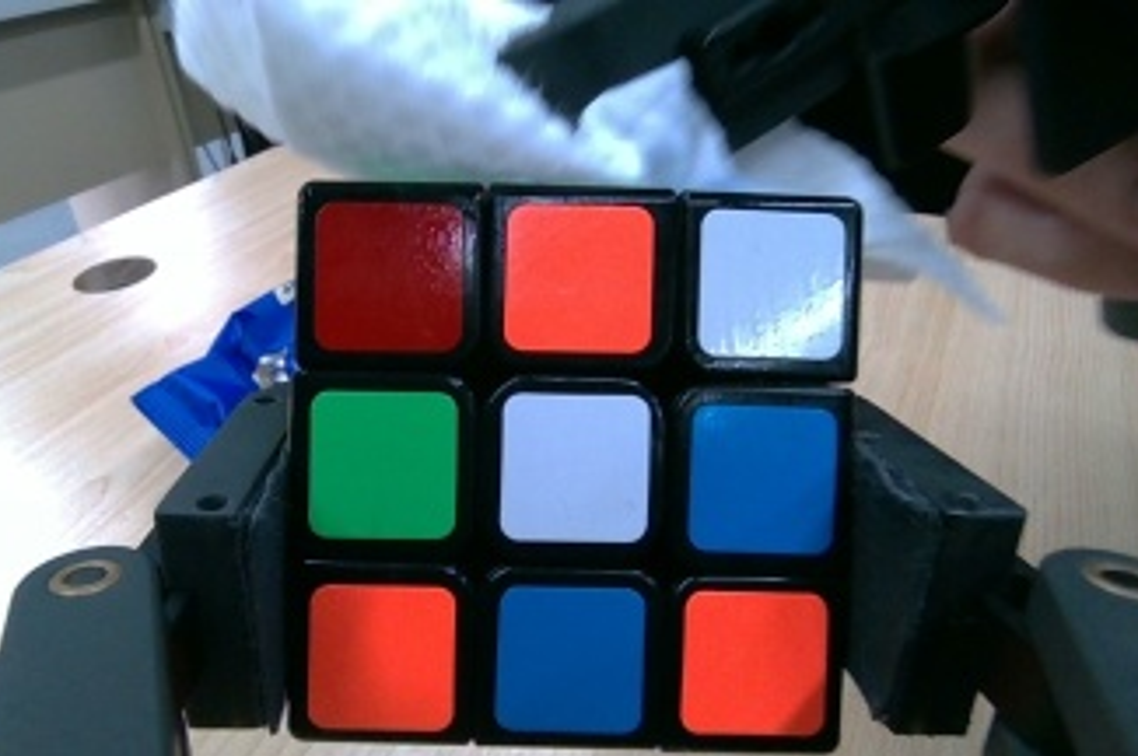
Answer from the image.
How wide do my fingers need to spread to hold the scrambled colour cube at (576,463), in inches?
roughly 2.3 inches
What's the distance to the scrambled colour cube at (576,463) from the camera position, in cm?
roughly 8.0 centimetres
